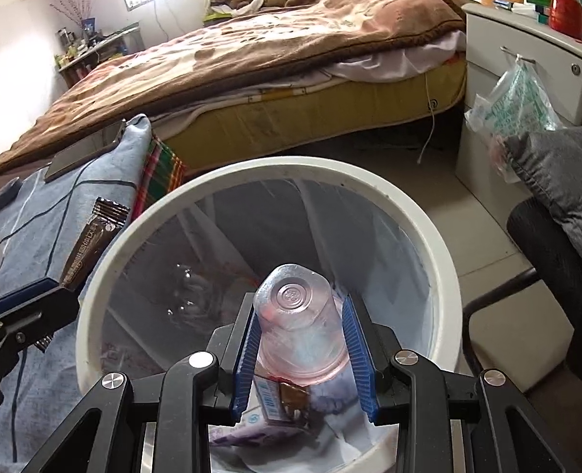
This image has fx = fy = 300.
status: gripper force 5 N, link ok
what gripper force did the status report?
The reported gripper force is 5 N.
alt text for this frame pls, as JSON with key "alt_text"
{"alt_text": "Black gripper fingers holding a clear plastic bottle over a lined, white-rimmed bin beside a bed"}
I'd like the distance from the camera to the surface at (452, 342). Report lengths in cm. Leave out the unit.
11.5
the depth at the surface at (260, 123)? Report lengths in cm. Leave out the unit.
70.4
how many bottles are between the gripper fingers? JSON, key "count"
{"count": 1}
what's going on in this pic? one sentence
A black two-finger gripper is holding a clear plastic bottle above a lined bin with some trash in it, next to a bed in a tiled room.
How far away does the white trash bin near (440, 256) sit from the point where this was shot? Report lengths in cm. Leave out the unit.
14.7
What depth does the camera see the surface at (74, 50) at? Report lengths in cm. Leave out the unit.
172.1
